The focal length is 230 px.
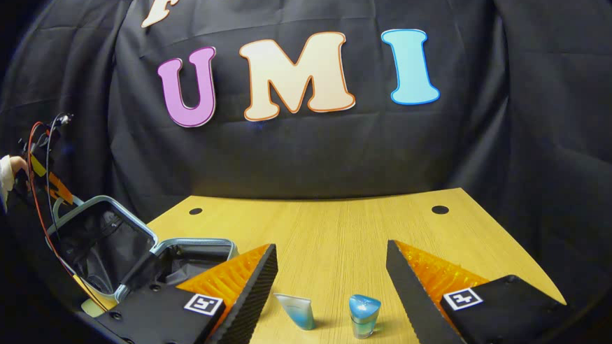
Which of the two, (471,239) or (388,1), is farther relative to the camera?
(388,1)

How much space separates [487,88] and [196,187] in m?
1.227

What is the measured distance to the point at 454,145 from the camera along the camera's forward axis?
656mm

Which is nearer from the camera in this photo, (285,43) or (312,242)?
(312,242)

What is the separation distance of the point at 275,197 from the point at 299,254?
332mm

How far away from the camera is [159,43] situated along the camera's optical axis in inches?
26.60

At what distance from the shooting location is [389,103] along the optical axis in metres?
0.647

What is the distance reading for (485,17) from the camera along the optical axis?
18.11 inches

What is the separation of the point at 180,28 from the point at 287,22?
49.2cm

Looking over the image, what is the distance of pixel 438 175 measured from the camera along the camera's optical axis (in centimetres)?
70.4

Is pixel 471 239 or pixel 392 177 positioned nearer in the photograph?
pixel 471 239

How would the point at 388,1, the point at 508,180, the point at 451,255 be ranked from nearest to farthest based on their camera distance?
the point at 451,255
the point at 388,1
the point at 508,180

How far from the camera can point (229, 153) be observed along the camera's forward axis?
77.7cm

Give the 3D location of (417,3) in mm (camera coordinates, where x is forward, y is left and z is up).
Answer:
(520, -389, 687)

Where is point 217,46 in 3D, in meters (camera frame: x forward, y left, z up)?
(0.664, 0.345, 0.508)

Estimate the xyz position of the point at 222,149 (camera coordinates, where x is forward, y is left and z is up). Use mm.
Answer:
(776, 305, 87)

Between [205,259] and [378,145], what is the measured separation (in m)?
0.628

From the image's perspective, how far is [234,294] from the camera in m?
0.091

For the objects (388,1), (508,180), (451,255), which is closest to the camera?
(451,255)

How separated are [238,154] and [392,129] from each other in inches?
20.91

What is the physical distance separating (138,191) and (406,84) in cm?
130.5

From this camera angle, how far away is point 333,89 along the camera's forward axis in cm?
66.0

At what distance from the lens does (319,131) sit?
0.705m
